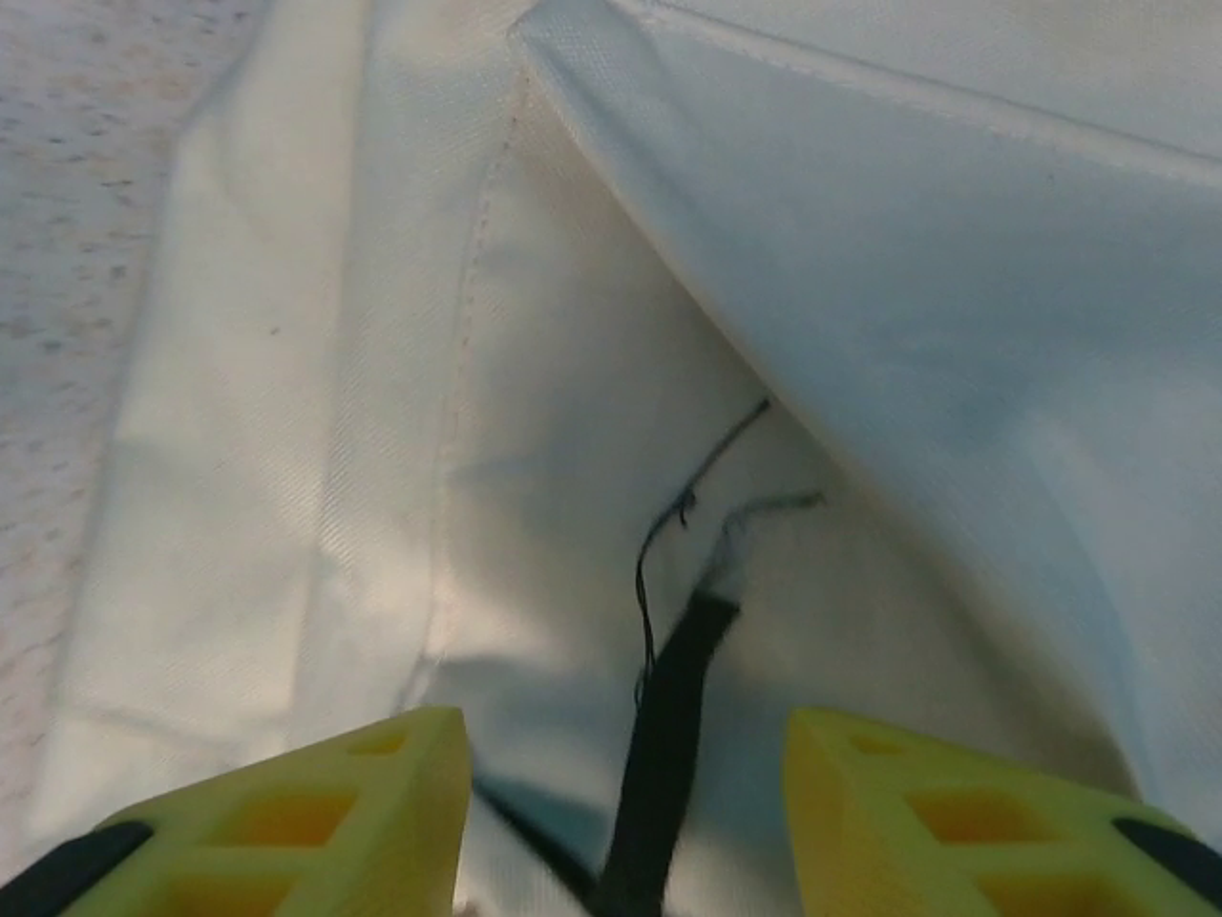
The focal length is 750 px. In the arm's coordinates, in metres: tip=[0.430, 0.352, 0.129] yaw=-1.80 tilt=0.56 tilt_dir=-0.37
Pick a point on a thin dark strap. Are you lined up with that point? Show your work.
Thin dark strap: pixel (665, 726)
Going straight down, the gripper lands at: (600, 673)
Offset right in the image ≈ 0.011 m
Offset up in the image ≈ -0.010 m
Image right, in the arm's axes = (cos(yaw), sin(yaw)) = (cos(-1.80), sin(-1.80)) = (-0.227, -0.974)
Image up, in the arm's axes = (-sin(yaw), cos(yaw)) = (0.974, -0.227)
Move = offset right × image right + offset up × image up = 0.011 × (-0.227, -0.974) + (-0.010) × (0.974, -0.227) = (-0.012, -0.008) m
Target = tip + move = (0.430, 0.352) + (-0.012, -0.008) = (0.418, 0.344) m
Length of the move = √((-0.012)² + (-0.008)²) = 0.014 m
Lined up (within 0.02 m)? 0.014 < 0.02, so yes
